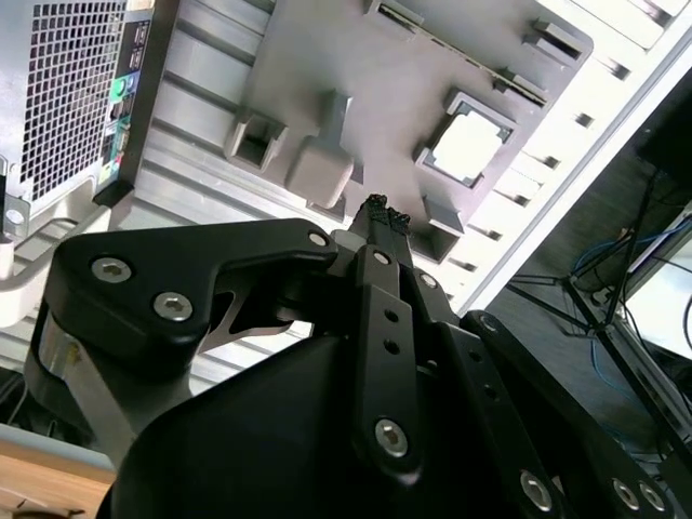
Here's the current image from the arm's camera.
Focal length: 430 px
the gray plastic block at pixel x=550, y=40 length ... 35 mm
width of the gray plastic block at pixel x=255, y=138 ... 38 mm
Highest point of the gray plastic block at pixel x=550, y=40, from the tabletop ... 32 mm
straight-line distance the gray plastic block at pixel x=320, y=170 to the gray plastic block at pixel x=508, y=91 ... 171 mm
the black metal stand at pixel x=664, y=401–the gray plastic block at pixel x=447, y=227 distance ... 1144 mm
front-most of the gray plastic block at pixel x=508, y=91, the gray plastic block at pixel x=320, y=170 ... The gray plastic block at pixel x=320, y=170
